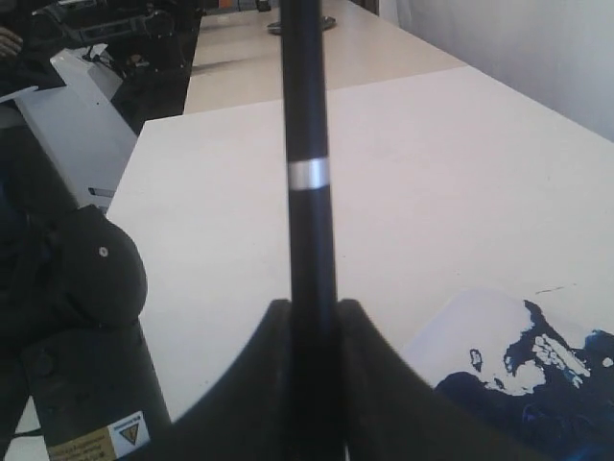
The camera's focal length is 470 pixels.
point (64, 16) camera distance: 122.8cm
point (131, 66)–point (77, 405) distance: 144.9cm
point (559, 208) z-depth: 57.6cm
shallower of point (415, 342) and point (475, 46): point (415, 342)
